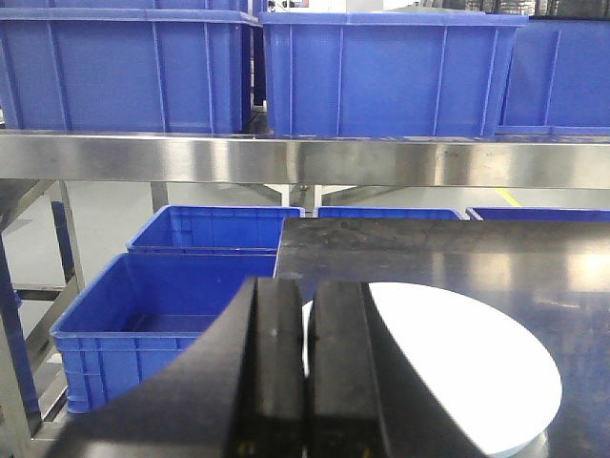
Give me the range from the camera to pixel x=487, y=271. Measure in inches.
Pixel x=487, y=271 is at a depth of 19.5 in.

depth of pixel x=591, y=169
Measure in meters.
The estimated depth of pixel x=591, y=169 from the camera is 0.599 m.

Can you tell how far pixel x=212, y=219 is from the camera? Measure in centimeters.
In camera coordinates, pixel x=212, y=219 has a depth of 145.9 cm.

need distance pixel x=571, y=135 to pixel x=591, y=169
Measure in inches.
The 3D distance between pixel x=571, y=135 and pixel x=591, y=169 comes to 6.7 in.

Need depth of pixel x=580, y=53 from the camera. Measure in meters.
The distance between the lens and pixel x=580, y=53 is 0.716 m.

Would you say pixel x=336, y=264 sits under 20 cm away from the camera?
Nope

